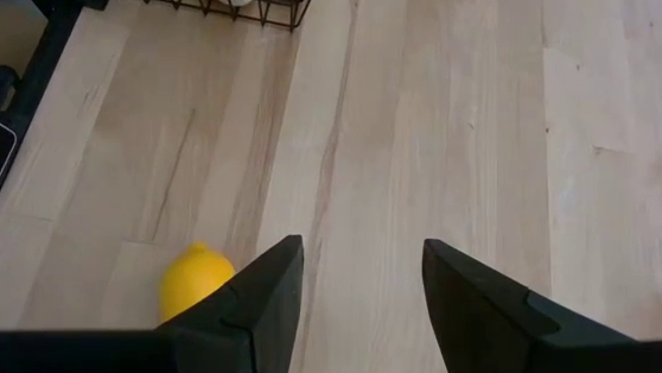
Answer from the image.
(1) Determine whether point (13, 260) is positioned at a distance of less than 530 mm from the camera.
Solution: yes
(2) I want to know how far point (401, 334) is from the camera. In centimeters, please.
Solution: 27.7 cm
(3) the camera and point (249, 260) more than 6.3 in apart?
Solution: yes
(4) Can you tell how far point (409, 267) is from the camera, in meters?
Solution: 0.293 m
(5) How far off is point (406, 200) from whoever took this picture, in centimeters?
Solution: 30.9 cm
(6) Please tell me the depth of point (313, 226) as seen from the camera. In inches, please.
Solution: 11.5 in
